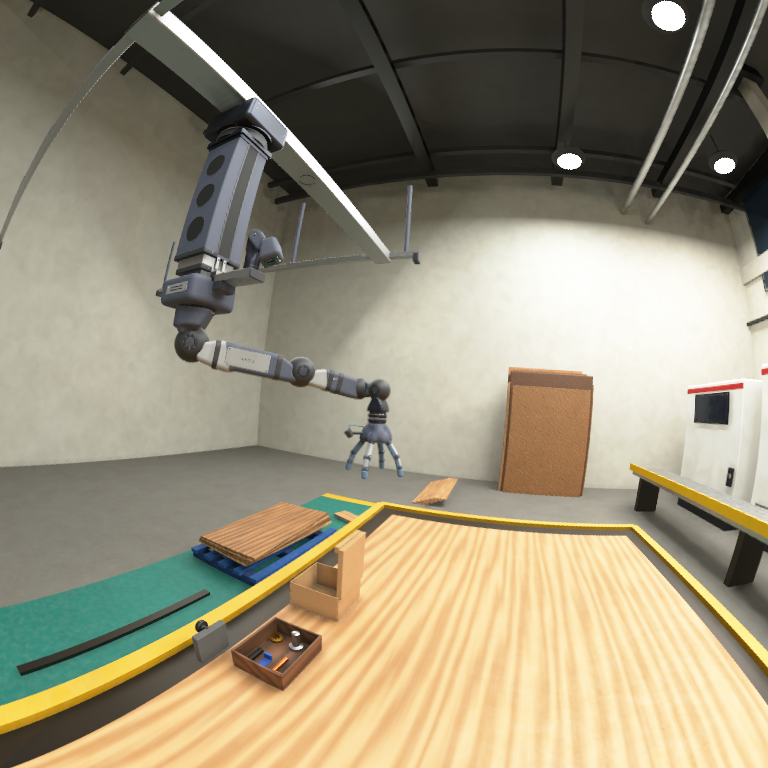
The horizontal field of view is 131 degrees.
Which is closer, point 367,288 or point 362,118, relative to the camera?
point 362,118

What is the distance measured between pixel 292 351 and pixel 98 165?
595.9 centimetres

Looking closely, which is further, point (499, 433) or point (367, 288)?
point (367, 288)

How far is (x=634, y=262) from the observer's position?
17.697ft

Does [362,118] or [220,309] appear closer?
[220,309]

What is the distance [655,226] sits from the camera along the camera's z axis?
5.191m

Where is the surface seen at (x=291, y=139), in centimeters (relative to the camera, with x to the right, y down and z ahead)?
(-36.6, -96.8, 105.0)

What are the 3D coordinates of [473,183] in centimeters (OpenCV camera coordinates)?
(208.2, -466.5, 666.7)

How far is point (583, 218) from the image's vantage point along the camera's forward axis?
19.031 ft

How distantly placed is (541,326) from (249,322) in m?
6.516

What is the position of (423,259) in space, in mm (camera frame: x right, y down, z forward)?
(861, -2715, 6950)

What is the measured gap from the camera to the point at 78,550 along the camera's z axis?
1.653 m

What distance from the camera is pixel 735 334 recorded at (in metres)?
4.426

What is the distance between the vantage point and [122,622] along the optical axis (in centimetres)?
116.7

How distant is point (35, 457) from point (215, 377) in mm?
4181

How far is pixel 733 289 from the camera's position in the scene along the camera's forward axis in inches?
174.50

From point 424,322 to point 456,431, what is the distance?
2.321 metres

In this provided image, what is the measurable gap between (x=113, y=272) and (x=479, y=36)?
6939 millimetres

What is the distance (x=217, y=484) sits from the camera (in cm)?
431.1

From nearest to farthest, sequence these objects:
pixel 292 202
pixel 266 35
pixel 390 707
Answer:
pixel 390 707, pixel 266 35, pixel 292 202

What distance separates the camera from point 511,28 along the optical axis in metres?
2.692

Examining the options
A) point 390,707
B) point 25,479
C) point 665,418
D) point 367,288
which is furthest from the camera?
point 367,288

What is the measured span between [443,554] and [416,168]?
8196 millimetres
